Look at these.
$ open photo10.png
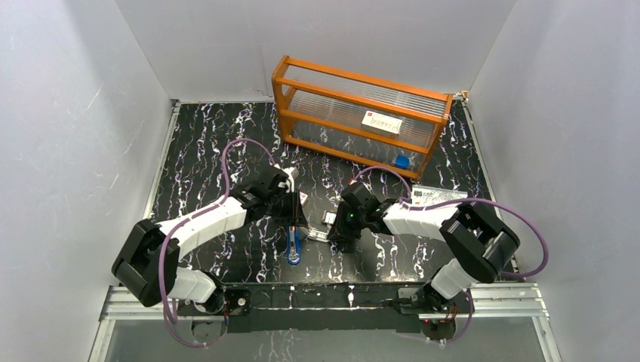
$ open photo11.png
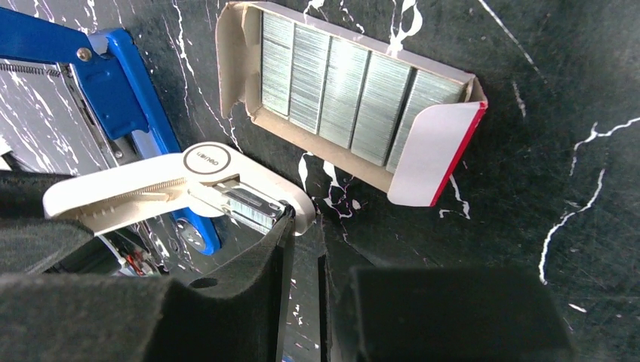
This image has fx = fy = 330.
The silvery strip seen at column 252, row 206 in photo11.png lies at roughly 14.4 centimetres from the camera.
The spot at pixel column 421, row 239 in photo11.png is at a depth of 12.4 centimetres.
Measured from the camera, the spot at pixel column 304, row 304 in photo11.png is 21.0 centimetres away.
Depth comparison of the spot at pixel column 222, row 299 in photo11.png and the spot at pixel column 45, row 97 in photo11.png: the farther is the spot at pixel column 45, row 97 in photo11.png.
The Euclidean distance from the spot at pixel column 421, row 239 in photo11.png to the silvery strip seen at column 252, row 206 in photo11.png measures 7.1 centimetres.
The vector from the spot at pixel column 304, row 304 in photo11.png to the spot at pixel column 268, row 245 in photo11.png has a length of 11.9 centimetres.
